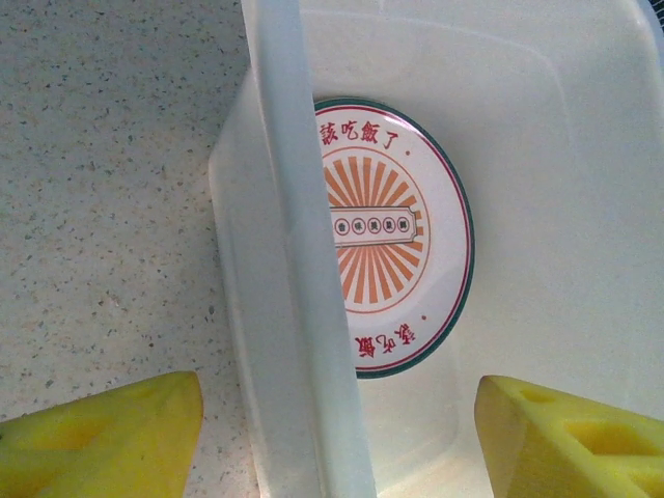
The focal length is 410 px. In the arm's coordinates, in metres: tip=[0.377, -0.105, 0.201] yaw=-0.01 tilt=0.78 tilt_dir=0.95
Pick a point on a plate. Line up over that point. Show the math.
Plate: at (389, 233)
Going straight down, the gripper lands at: (317, 389)
Gap right in the picture ≈ 0.121 m
Gap up in the picture ≈ 0.071 m
Picture right, in the arm's axes = (cos(yaw), sin(yaw)) = (cos(-0.01), sin(-0.01)) = (1.000, -0.010)
Picture up, in the arm's axes = (-sin(yaw), cos(yaw)) = (0.010, 1.000)
Move = gap right × picture right + gap up × picture up = 0.121 × (1.000, -0.010) + 0.071 × (0.010, 1.000) = (0.122, 0.070) m
New position = tip + move = (0.377, -0.105) + (0.122, 0.070) = (0.499, -0.035) m
Distance to move = √(0.122² + 0.070²) = 0.141 m
Lined up to begin with (within 0.02 m)? 0.141 ≥ 0.02, so no
